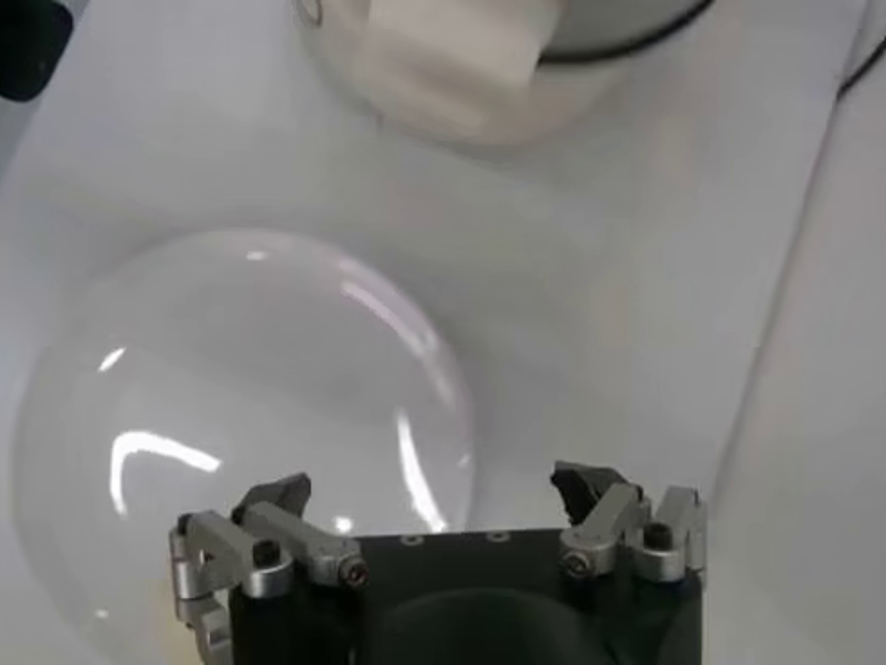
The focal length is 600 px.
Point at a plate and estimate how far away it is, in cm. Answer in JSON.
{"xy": [246, 365], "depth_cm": 43.1}
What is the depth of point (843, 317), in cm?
44.3
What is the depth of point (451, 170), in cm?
47.4
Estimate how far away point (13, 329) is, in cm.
41.0
